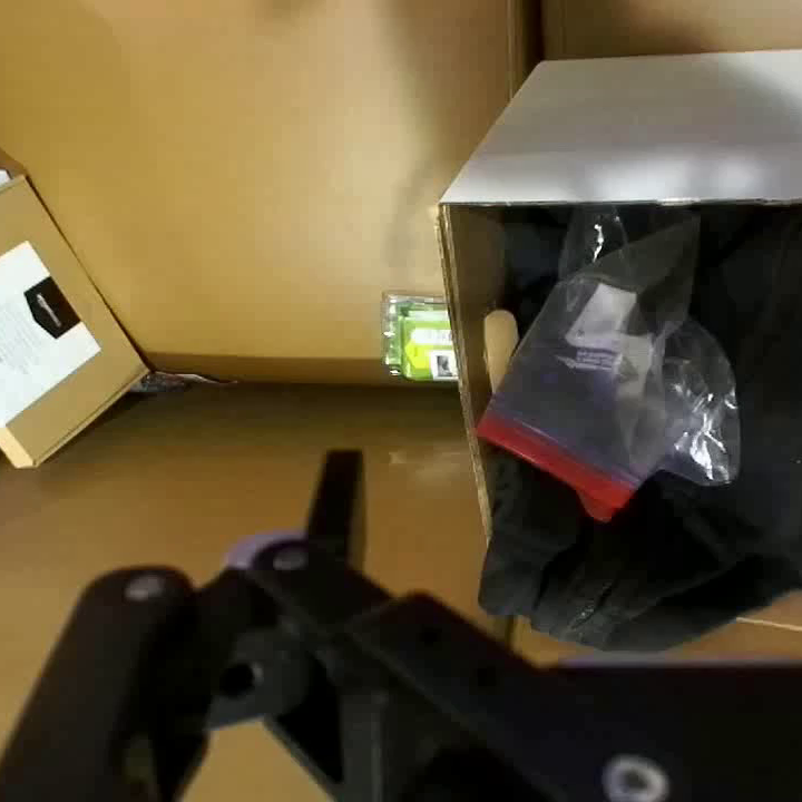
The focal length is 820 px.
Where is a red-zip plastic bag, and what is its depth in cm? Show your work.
Pixel: (590, 373)
Endpoints: (575, 272), (628, 502)
Span in pixels = sqrt((628 - 575)**2 + (502 - 272)**2) = 236 px
Physical span ~ 13.2 cm
Distance = focal length * physical span / span in pixels = 820 * 13.2 / 236 = 45.9 cm
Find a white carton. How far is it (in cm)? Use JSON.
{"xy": [790, 127], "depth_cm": 47.1}
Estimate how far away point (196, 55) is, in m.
0.693
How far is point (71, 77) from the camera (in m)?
0.732
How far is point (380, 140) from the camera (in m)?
0.699
